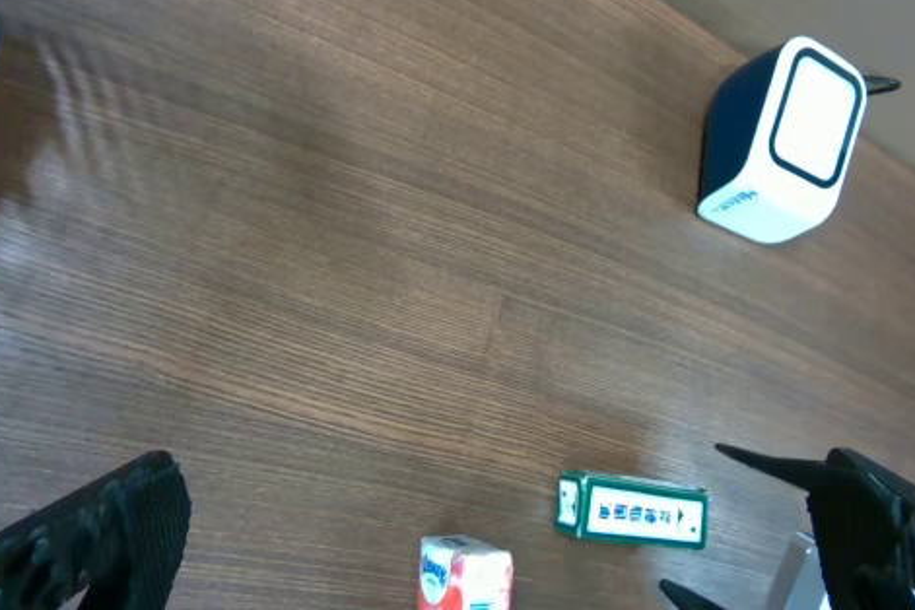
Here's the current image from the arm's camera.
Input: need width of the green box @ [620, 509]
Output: 3.5 cm.
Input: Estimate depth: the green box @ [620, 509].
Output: 34.9 cm.
